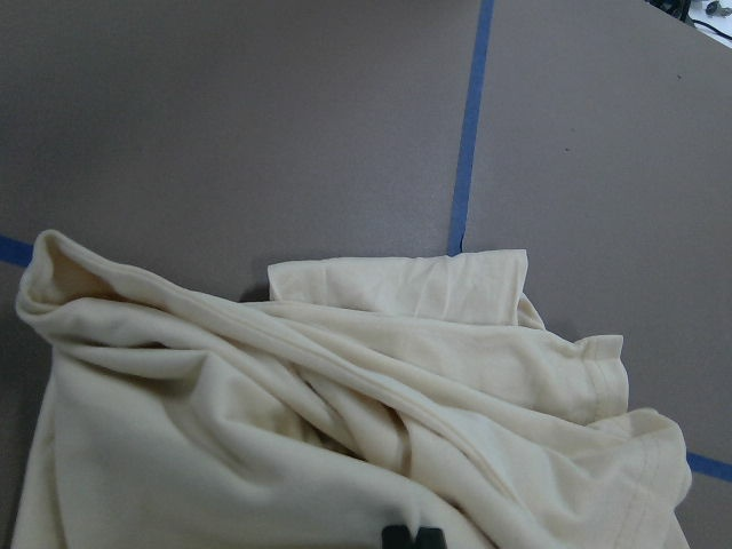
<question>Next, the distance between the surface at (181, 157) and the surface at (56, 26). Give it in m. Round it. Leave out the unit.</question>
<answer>0.09</answer>
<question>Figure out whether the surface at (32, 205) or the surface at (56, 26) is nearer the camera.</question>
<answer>surface at (32, 205)</answer>
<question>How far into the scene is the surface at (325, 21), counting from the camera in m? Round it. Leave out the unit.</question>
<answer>0.33</answer>
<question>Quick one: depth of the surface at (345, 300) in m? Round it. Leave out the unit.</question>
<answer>0.26</answer>
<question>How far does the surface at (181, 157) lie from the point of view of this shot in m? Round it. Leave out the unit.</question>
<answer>0.26</answer>
